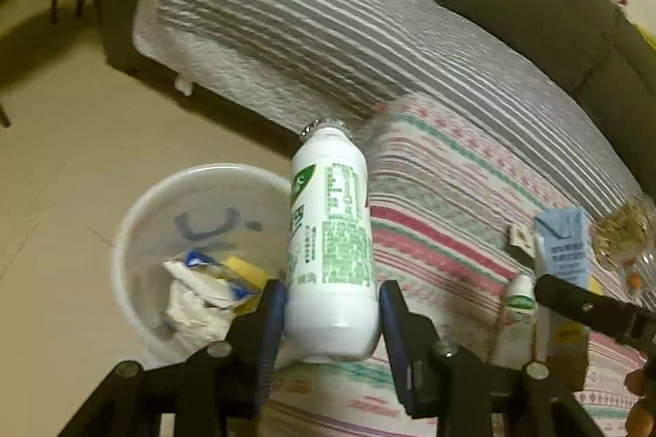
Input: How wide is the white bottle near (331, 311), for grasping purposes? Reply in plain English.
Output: The width across the white bottle near (331, 311) works out to 3.3 centimeters.
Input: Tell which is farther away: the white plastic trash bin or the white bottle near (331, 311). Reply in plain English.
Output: Of the pair the white plastic trash bin and the white bottle near (331, 311), the one farther out is the white plastic trash bin.
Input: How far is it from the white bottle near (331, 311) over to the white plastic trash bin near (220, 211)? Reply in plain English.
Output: The straight-line distance between the white bottle near (331, 311) and the white plastic trash bin near (220, 211) is 24.9 centimeters.
